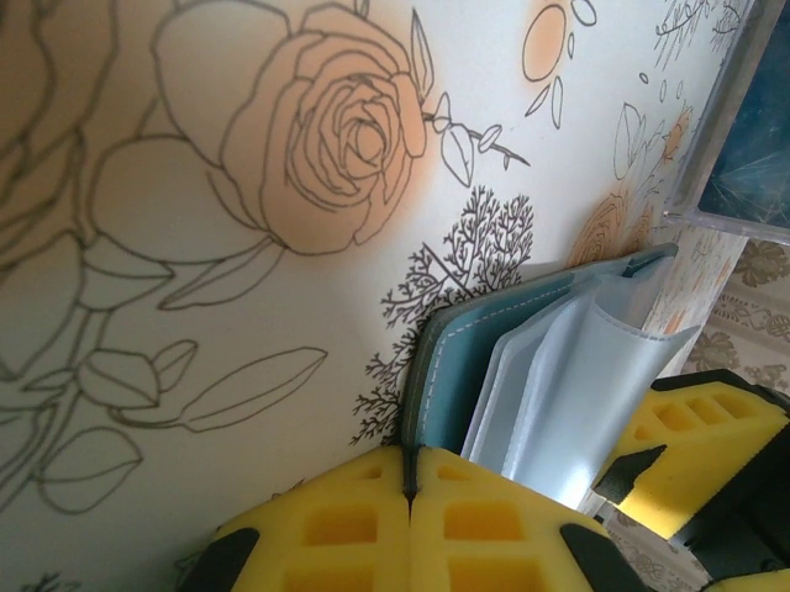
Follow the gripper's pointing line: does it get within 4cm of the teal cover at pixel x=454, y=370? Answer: yes
